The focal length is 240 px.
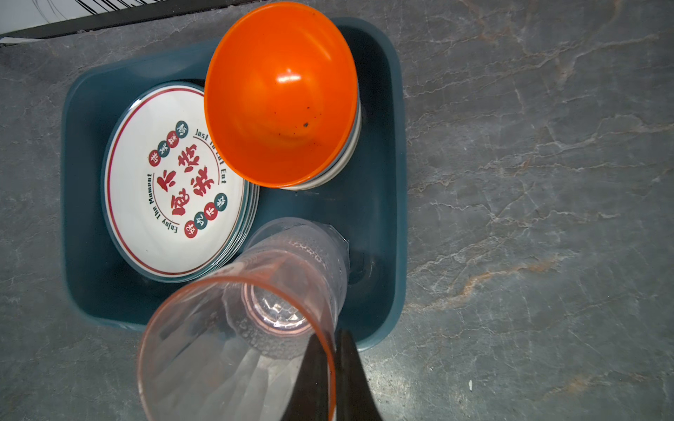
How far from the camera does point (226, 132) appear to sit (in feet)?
0.585

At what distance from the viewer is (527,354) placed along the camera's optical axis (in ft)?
0.710

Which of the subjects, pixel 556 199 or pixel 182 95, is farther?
pixel 182 95

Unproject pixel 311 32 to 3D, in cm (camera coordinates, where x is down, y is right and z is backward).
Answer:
(-10.8, -1.1, -15.4)

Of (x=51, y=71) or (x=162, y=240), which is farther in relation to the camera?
(x=51, y=71)

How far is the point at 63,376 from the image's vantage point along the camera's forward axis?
352mm

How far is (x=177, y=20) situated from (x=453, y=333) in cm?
48.1

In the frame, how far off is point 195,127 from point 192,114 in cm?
1.3

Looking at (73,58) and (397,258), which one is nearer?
(397,258)

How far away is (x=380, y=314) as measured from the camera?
191 mm

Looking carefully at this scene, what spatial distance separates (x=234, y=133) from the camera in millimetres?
181

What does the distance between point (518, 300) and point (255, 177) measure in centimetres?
25.5

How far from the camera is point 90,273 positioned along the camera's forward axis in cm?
26.6

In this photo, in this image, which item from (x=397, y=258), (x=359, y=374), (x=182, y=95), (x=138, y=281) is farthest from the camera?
(x=138, y=281)

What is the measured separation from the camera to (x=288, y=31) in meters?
0.159

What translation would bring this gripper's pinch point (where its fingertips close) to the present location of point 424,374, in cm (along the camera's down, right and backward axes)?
(10.5, 9.7, -14.2)

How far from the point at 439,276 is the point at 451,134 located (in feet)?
0.435

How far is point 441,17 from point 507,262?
0.234m

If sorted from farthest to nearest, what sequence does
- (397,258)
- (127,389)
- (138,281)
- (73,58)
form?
(73,58)
(127,389)
(138,281)
(397,258)

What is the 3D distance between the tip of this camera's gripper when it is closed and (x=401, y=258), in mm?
97

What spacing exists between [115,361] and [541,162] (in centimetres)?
56.0

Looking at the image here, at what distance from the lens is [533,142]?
0.217 metres

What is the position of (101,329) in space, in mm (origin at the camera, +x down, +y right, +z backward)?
(161, -325, -336)

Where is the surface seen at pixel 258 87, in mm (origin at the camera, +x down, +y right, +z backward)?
(-88, -55, -182)

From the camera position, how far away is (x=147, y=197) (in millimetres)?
282

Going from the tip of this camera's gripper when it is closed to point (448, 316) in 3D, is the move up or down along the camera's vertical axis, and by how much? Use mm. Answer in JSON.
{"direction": "down", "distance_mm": 49}

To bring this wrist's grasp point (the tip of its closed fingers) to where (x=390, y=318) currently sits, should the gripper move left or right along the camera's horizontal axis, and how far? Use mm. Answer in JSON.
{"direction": "right", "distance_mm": 46}
